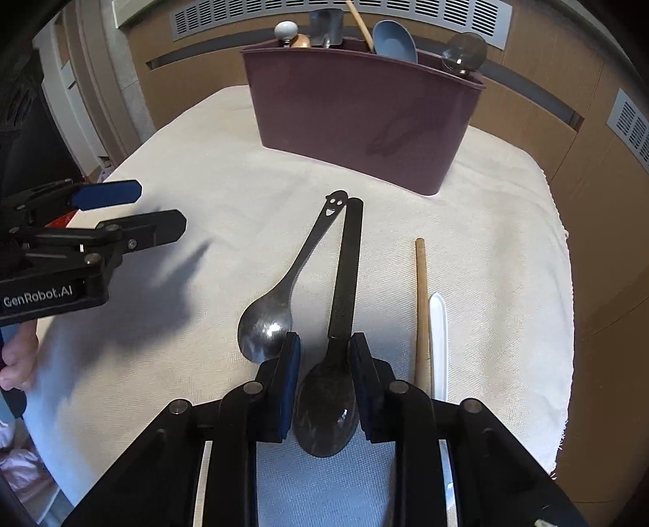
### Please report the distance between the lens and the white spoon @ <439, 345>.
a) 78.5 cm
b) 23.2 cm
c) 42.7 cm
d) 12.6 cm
d

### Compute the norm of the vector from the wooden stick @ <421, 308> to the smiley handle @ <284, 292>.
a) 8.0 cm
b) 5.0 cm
a

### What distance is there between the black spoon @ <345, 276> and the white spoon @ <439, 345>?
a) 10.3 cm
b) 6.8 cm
b

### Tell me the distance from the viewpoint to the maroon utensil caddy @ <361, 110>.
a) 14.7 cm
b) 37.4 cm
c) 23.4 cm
a

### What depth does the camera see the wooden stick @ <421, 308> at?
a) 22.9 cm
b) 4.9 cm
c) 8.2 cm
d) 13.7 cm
d

